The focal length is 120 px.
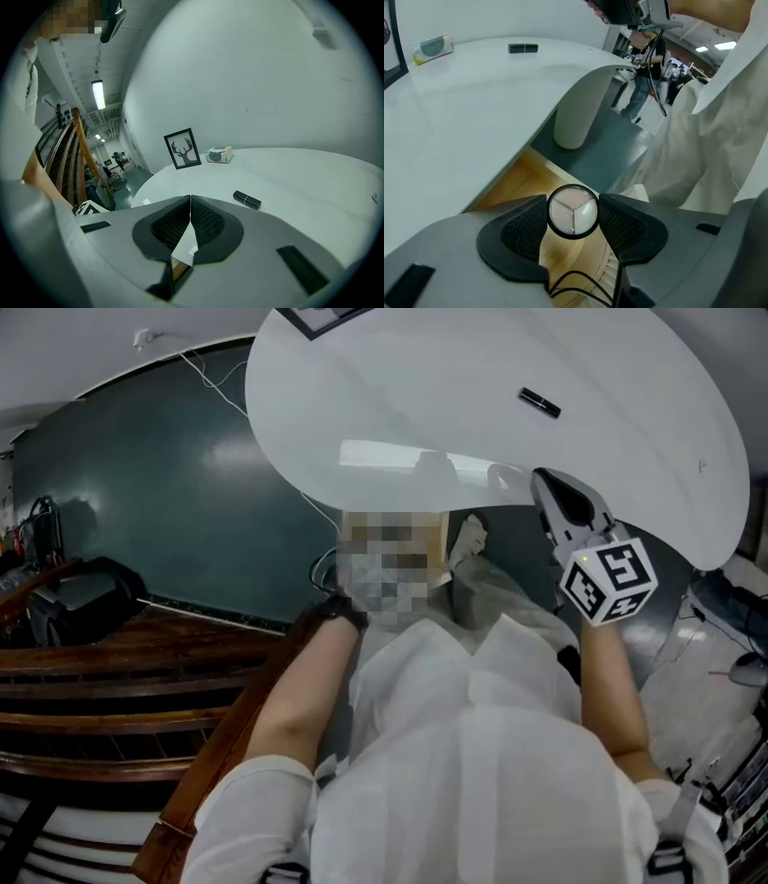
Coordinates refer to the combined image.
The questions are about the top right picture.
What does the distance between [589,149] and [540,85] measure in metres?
0.960

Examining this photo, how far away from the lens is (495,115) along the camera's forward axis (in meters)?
0.084

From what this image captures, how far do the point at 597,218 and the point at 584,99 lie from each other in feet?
2.137

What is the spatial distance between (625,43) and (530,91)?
2.057 meters

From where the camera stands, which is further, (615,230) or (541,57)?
(541,57)

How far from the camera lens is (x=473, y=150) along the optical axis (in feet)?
0.208

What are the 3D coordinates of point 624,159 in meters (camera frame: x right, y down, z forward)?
(0.472, 0.063, 1.111)

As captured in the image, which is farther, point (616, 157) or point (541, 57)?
point (616, 157)

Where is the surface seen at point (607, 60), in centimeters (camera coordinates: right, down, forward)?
(12.6, -35.1, 36.0)

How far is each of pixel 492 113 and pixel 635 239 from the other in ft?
0.453

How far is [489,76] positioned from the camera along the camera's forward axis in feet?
0.386

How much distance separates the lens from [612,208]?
8.2 centimetres

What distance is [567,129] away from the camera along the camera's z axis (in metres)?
0.839

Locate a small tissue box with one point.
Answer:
[432, 48]

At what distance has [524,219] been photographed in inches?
2.63

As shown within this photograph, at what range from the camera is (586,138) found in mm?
1140

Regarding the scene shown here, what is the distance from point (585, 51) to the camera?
39.7 centimetres

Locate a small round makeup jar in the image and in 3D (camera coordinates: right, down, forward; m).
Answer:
[572, 211], at (-0.003, 0.050, 0.099)

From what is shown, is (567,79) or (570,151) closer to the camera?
(567,79)

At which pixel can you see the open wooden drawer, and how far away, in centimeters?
[509,187], 26.1 centimeters
